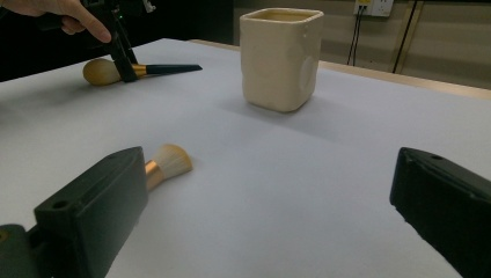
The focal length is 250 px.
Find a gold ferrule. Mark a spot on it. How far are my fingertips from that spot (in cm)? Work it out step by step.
Where the fingertips would meet: at (264, 153), depth ≈ 11.2 cm
Gold ferrule: at (155, 176), depth ≈ 21.4 cm
Ahead = object depth − fingertip depth = 21.4 − 11.2 = 10.2 cm
Right of the fingertips ≈ -8.5 cm
Down from the fingertips ≈ 2.6 cm
Distance = √(ahead² + right² + down²) = √(10.2² + (-8.5)² + 2.6²) = 13.5 cm
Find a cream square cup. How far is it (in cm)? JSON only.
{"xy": [280, 31], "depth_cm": 26.1}
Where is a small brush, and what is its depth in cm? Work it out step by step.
Position in the image: (169, 163)
Opposite edges: (157, 151), (170, 177)
Apparent span = √((170 − 157)² + (177 − 151)²) = 29 px
True span ≈ 2.6 cm
Distance = focal length × true span / apparent span = 250 × 2.6 / 29 = 22.4 cm
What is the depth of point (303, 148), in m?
0.259
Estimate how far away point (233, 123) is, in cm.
30.6
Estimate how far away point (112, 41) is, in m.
0.375
